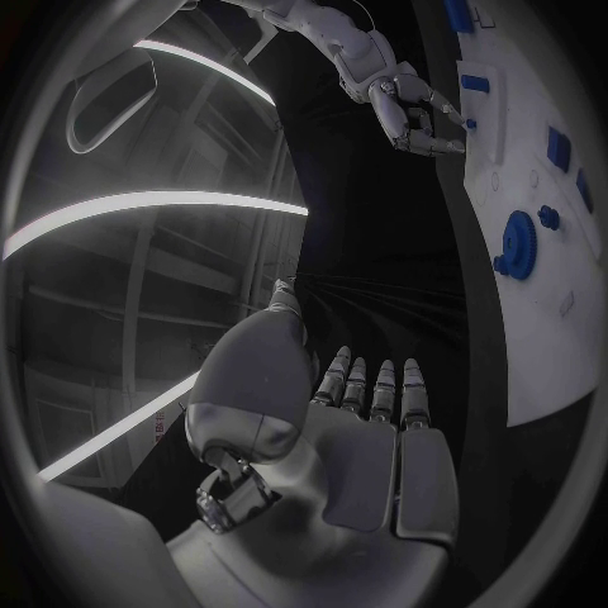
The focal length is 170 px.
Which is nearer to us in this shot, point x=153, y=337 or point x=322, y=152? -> point x=322, y=152
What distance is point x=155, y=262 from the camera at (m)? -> about 1.37 m
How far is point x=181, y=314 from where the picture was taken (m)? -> about 1.89 m
